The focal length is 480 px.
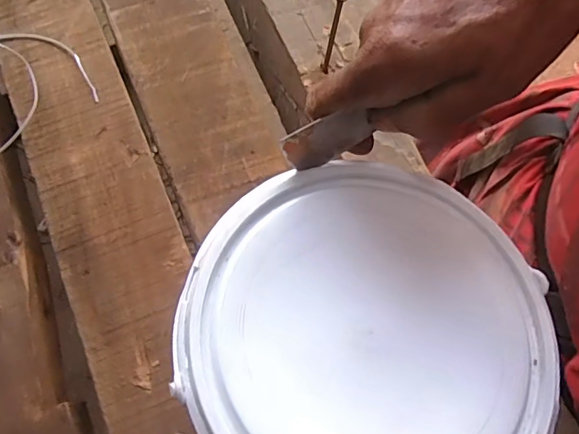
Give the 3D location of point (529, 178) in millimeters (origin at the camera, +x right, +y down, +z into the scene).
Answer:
(188, -31, 394)

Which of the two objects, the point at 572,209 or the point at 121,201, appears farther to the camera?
the point at 121,201

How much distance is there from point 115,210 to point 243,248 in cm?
24.0

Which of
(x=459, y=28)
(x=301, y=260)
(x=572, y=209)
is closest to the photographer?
(x=459, y=28)

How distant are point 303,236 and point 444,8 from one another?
119 mm

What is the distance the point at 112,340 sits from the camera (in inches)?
15.71

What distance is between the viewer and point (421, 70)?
0.20 metres

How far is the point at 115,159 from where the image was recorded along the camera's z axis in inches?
17.70

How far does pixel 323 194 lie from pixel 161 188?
233 millimetres

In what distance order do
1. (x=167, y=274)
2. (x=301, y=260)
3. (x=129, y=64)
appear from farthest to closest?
(x=129, y=64)
(x=167, y=274)
(x=301, y=260)

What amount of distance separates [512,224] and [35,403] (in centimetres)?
40.9

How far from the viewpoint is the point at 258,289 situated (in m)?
0.23

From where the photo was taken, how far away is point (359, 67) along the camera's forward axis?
8.48 inches

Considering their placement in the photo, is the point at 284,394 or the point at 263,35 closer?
the point at 284,394

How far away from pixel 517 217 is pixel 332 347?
0.23 meters

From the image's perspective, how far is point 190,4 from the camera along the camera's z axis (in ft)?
1.72

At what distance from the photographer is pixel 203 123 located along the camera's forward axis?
0.48m

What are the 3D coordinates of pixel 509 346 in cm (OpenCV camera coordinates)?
(10.8, 6.4, 24.5)

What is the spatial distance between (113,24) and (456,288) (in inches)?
17.30

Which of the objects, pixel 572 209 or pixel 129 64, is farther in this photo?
pixel 129 64

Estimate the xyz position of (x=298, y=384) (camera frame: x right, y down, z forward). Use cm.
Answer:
(0.4, 7.7, 22.3)

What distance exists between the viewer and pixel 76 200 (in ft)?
1.42

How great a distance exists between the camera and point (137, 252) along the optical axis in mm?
424
